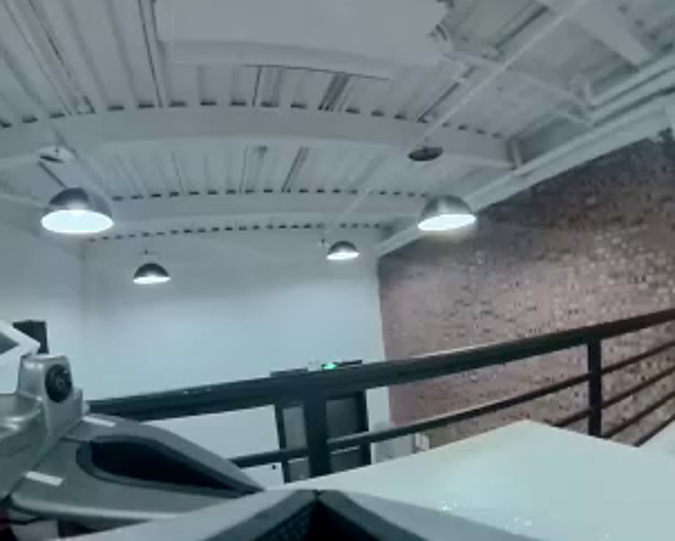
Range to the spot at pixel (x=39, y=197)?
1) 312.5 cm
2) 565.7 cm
1
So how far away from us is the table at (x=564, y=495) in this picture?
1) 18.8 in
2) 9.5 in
1
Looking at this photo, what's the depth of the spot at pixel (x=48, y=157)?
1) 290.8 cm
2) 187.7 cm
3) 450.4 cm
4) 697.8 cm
2
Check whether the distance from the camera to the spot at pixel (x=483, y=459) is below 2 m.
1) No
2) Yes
2
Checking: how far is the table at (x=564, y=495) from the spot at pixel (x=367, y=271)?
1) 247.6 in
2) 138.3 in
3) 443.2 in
1
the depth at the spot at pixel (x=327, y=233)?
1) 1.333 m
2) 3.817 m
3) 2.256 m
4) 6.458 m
4
